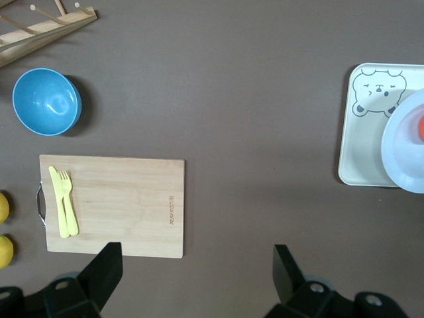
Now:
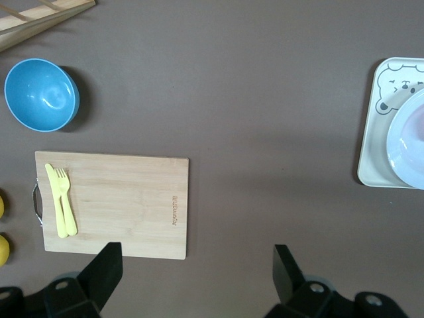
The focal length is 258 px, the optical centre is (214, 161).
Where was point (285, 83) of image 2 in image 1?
[274, 87]
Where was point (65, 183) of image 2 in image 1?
[68, 184]
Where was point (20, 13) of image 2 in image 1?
[28, 27]
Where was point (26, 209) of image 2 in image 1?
[30, 211]
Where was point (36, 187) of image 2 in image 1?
[40, 189]
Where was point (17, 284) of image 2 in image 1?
[19, 284]
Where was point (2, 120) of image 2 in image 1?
[10, 126]
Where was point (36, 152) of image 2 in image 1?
[41, 156]
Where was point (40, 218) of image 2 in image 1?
[43, 219]
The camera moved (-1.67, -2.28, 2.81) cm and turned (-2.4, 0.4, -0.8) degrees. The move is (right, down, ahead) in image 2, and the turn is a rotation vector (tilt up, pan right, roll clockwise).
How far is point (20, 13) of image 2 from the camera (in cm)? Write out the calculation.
Same point in image 1: (28, 27)
Lens distortion: small
Corrected for the turn = (28, 27) rotated by (2.4, -0.4, 0.8) degrees = (23, 10)
Parallax in x = 23 - 20 = 3 px, too small to triangulate
Estimated depth ≈ 45.4 cm
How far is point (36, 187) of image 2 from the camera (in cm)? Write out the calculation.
Same point in image 1: (40, 189)
Lens distortion: small
Corrected for the turn = (40, 189) rotated by (2.4, -0.4, 0.8) degrees = (38, 176)
Parallax in y = 176 - 187 = -11 px
Pixels from centre = 176 - 161 = 15 px
Depth = (focal length · move down - pixels from centre · move ahead) / parallax = (258 · (-2.28) - 15 · 2.81) / (-11) = (-588.24 - 42.15) / (-11) = -630.39 / (-11) = 57.3 cm
